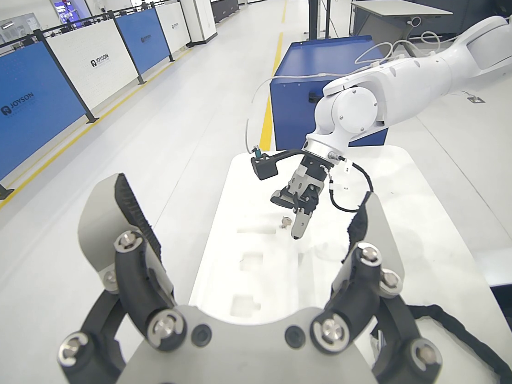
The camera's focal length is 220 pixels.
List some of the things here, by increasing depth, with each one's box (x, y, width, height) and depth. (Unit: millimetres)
1. blue metal cabinet: [270, 36, 117, 114]; 803 mm
2. white barrier panel: [47, 20, 91, 89]; 3021 mm
3. blue barrier panel: [117, 8, 53, 66]; 3904 mm
4. white barrier panel: [156, 2, 34, 52]; 4684 mm

